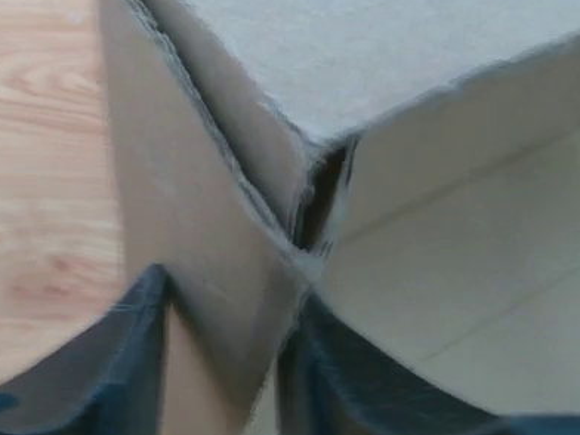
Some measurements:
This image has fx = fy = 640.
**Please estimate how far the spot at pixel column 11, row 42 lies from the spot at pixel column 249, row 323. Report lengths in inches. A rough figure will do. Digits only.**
10

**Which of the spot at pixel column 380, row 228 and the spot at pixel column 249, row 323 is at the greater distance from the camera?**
spot at pixel column 380, row 228

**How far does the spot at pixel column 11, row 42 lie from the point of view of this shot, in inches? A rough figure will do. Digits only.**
11

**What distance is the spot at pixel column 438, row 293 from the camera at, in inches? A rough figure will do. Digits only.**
11

